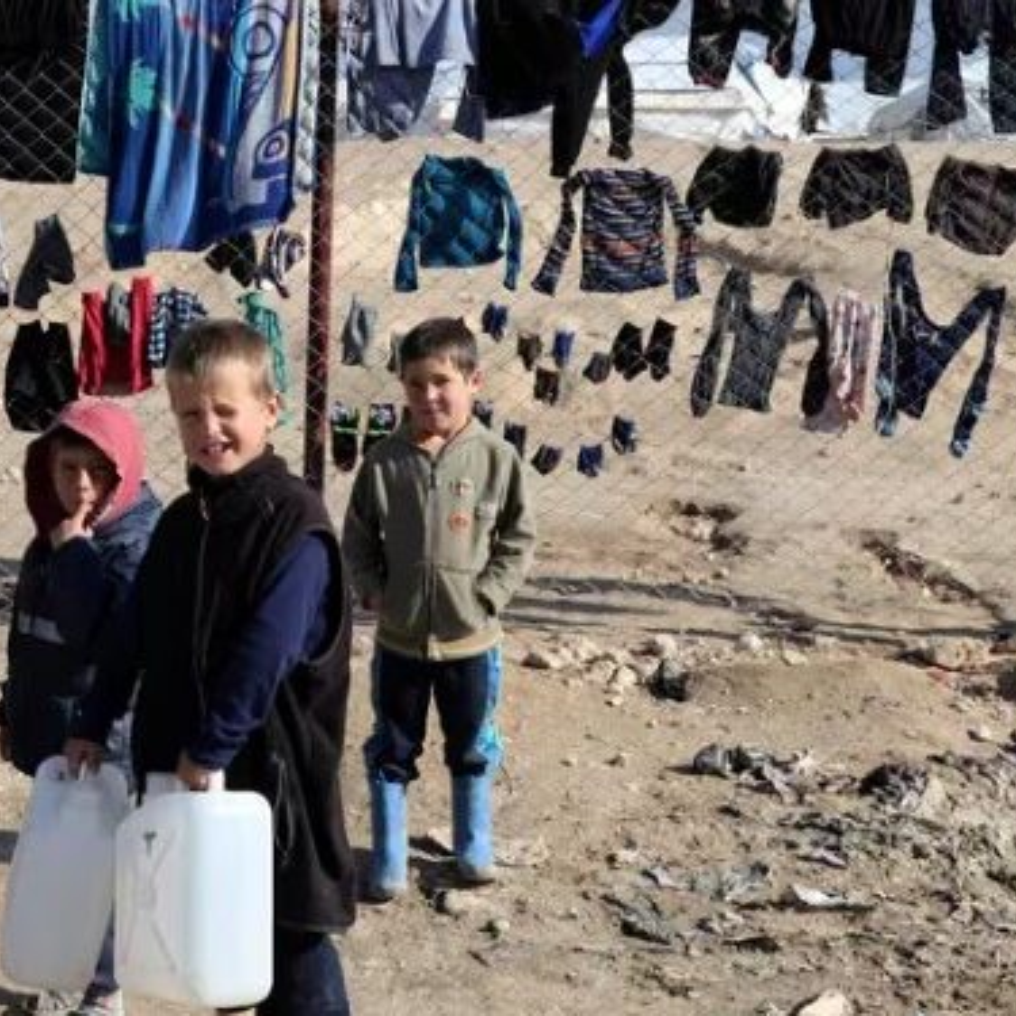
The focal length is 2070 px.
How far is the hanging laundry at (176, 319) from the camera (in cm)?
743.0
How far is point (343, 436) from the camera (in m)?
8.04
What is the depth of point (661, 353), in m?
8.96
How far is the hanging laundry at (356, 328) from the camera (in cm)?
922.7
